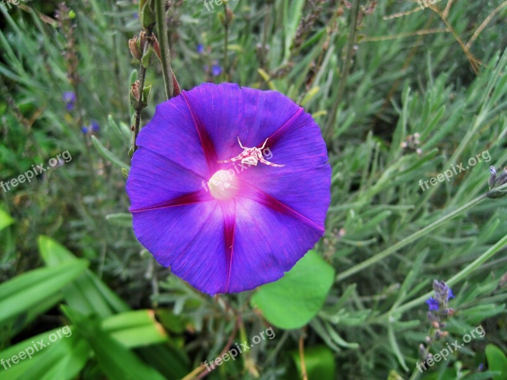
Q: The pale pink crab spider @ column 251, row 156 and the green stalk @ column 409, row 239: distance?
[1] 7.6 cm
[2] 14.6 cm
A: [1]
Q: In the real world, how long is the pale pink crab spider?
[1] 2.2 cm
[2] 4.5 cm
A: [1]
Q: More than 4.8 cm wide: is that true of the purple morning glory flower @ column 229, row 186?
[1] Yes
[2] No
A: [1]
